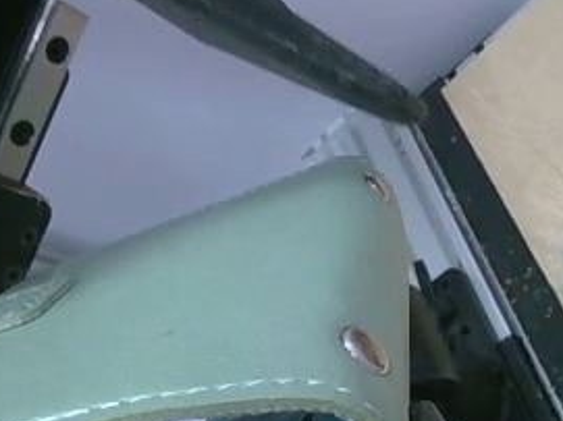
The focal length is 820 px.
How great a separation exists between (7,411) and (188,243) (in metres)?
0.052

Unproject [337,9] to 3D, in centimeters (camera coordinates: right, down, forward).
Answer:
(4.3, -14.7, 62.9)

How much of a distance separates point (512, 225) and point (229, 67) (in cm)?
24.5

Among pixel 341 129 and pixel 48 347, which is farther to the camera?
pixel 341 129

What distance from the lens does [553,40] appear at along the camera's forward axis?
1.910 ft

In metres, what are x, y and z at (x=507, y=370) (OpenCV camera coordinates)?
(0.147, 0.103, 0.512)

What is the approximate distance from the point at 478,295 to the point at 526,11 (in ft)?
0.714

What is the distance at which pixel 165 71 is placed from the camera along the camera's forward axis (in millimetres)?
634

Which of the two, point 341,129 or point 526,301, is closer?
point 526,301

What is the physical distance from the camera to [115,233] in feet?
2.441

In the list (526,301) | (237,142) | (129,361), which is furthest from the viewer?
(237,142)

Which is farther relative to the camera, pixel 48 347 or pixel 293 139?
pixel 293 139

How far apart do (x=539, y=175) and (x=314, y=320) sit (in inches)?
19.07

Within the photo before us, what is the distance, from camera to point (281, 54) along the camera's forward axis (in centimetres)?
14.4

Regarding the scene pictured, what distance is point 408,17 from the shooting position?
2.115ft

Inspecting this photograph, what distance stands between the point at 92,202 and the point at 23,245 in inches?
20.81

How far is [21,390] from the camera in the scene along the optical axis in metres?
0.098

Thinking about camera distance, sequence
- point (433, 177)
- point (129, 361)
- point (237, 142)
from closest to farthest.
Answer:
point (129, 361)
point (433, 177)
point (237, 142)

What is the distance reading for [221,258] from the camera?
0.421 feet

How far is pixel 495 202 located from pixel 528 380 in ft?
0.462

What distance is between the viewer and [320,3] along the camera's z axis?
2.038ft

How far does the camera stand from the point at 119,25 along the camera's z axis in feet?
1.965

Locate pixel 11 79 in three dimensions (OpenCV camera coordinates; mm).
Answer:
(-56, -27, 185)
